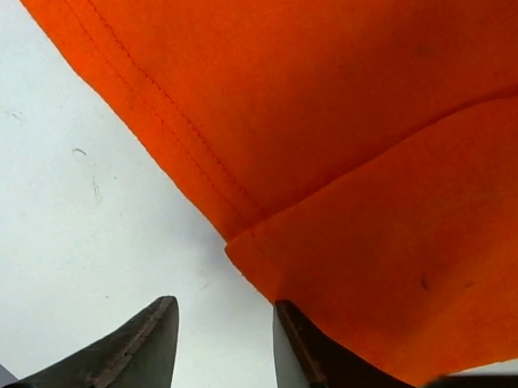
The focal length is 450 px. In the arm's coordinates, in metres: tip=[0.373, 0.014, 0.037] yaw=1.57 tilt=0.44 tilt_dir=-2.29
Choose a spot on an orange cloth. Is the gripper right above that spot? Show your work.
Orange cloth: at (388, 139)
Going straight down, the gripper lands at: (245, 271)
Offset right in the picture ≈ 0.042 m
Offset up in the picture ≈ 0.058 m
Picture right, in the arm's axes = (cos(yaw), sin(yaw)) = (cos(1.57), sin(1.57)) = (0.001, 1.000)
Picture up, in the arm's axes = (-sin(yaw), cos(yaw)) = (-1.000, 0.001)
Move = offset right · picture right + offset up · picture up = 0.042 · (0.001, 1.000) + 0.058 · (-1.000, 0.001) = (-0.058, 0.042) m
Goal = tip + move = (0.373, 0.014) + (-0.058, 0.042) = (0.315, 0.056) m
Distance to move = √((-0.058)² + 0.042²) = 0.072 m
Lined up (within 0.02 m)? 0.072 ≥ 0.02, so no
